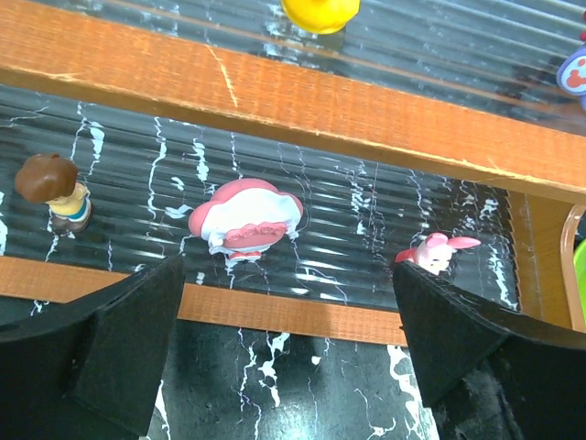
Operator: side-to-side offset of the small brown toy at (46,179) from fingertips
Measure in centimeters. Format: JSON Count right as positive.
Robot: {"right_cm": -11.2}
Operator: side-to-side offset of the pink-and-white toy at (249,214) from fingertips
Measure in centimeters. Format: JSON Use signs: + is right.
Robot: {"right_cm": -1.9}
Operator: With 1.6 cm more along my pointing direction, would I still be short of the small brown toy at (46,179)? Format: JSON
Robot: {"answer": true}
